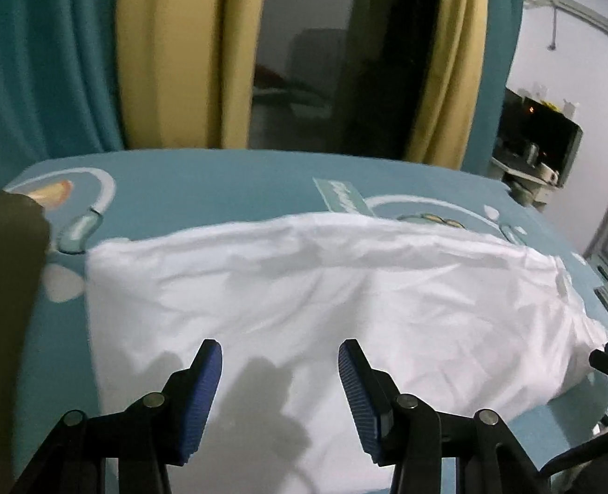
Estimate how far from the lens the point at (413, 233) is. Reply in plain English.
33.8 cm, roughly.
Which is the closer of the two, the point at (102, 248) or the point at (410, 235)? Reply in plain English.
The point at (102, 248), I think.
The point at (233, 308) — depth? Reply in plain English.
Approximately 19.4 cm.
